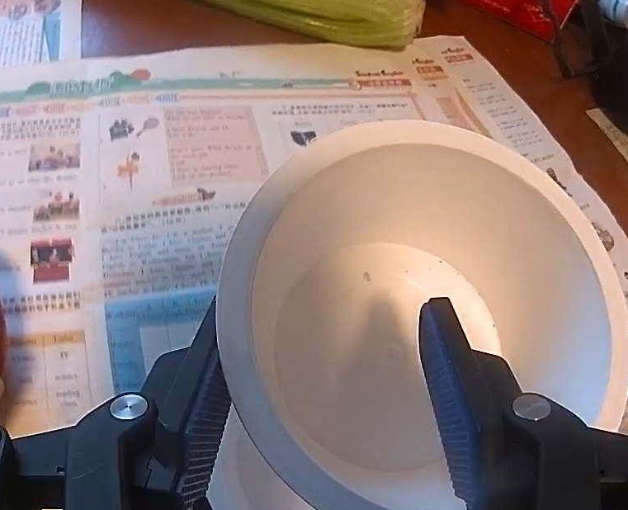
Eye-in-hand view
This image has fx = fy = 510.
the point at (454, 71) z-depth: 16.7 in
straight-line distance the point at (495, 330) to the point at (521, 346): 0.5 in
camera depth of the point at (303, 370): 5.5 in
